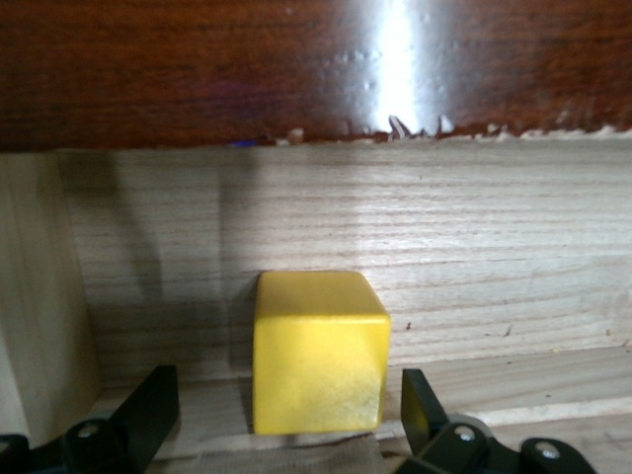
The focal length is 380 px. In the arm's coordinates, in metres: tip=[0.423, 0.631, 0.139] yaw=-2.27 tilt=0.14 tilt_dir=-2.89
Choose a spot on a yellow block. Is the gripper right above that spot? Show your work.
Yellow block: at (318, 352)
Going straight down, the gripper lands at: (293, 377)
Offset right in the image: about 0.009 m
Offset up in the image: about 0.026 m
Image right, in the arm's axes = (cos(yaw), sin(yaw)) = (cos(-2.27), sin(-2.27)) = (-0.644, -0.765)
Image up, in the arm's axes = (-sin(yaw), cos(yaw)) = (0.765, -0.644)
Move = offset right * image right + offset up * image up = 0.009 * (-0.644, -0.765) + 0.026 * (0.765, -0.644) = (0.014, -0.024) m
New position = tip + move = (0.423, 0.631) + (0.014, -0.024) = (0.437, 0.607) m
Length of the move = sqrt(0.014^2 + (-0.024)^2) = 0.028 m
Lined up (within 0.02 m)? 0.028 >= 0.02, so no
